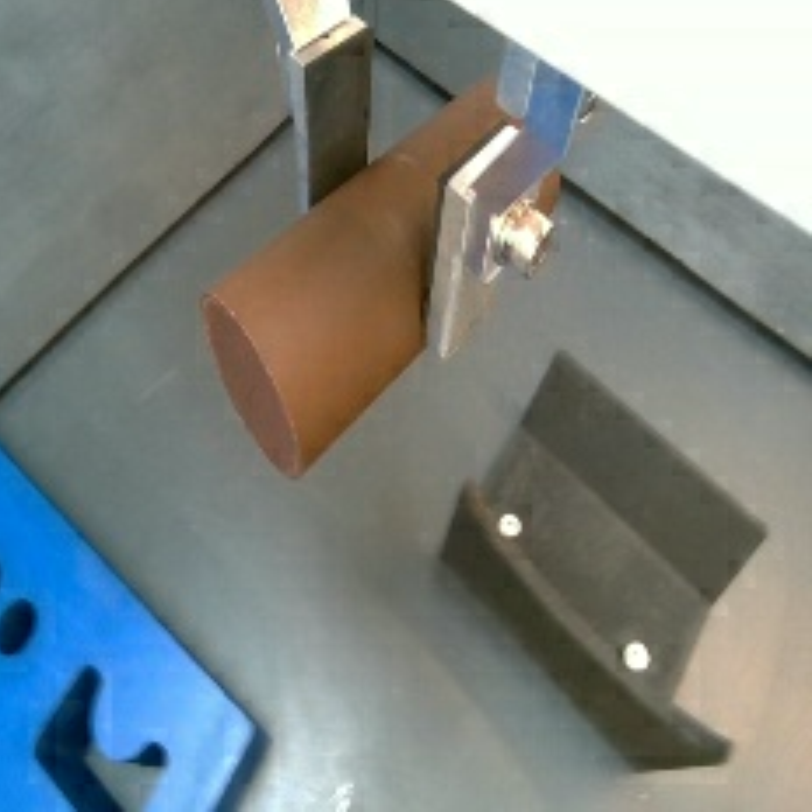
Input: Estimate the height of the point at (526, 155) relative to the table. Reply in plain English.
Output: The point at (526, 155) is 21.4 cm above the table.
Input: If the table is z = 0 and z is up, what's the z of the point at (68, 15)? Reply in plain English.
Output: The point at (68, 15) is 9.5 cm above the table.
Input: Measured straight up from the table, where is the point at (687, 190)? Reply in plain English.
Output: Measured up from the table, the point at (687, 190) is at 3.2 cm.
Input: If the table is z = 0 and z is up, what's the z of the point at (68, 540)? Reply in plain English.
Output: Measured up from the table, the point at (68, 540) is at 5.0 cm.
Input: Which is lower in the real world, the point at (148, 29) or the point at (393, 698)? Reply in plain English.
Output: Of the point at (148, 29) and the point at (393, 698), the point at (393, 698) is lower.
